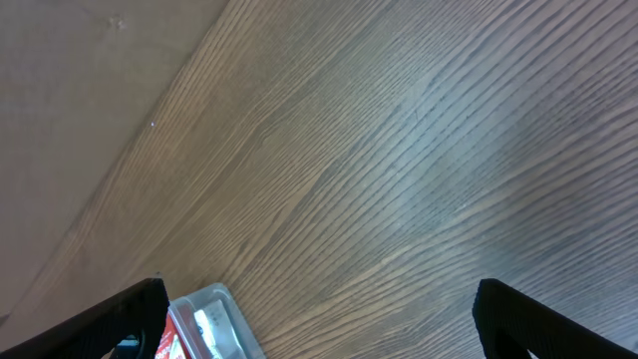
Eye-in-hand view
Looking through the camera, the point at <83, 243> is about 61 centimeters away.
From the lens, the point at <277, 223> is about 41 centimeters away.
The point at <114, 20> is at a depth of 36 centimeters.
From the point at <277, 223> to the point at <83, 243> it is 45 centimeters.
Seen from the camera, the point at <492, 163> lies at a depth of 30 centimeters.
In this image, the depth of the point at <160, 41> is roughly 41 centimeters.
